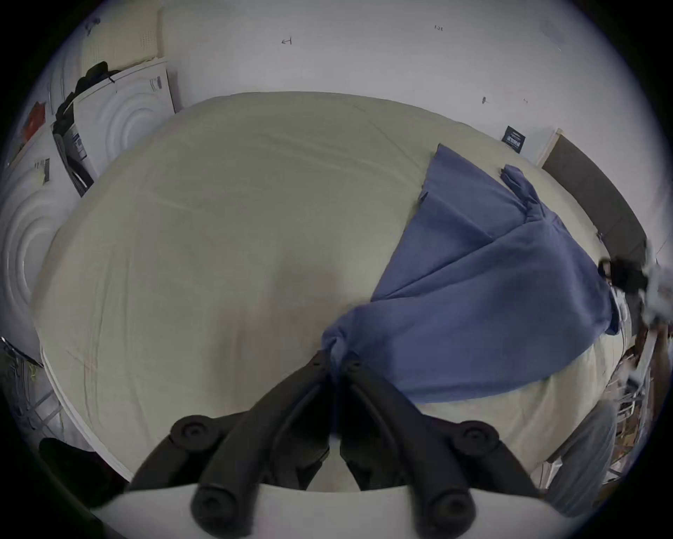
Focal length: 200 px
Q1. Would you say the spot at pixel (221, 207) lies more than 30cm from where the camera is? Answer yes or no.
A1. No.

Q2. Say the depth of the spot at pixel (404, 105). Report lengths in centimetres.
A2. 64.9cm.

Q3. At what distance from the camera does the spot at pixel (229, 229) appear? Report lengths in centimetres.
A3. 16.1cm.

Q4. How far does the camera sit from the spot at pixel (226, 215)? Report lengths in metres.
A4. 0.170m.

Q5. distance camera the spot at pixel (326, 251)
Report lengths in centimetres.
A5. 15.7cm.

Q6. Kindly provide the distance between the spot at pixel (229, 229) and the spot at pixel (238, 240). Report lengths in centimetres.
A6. 1.8cm.

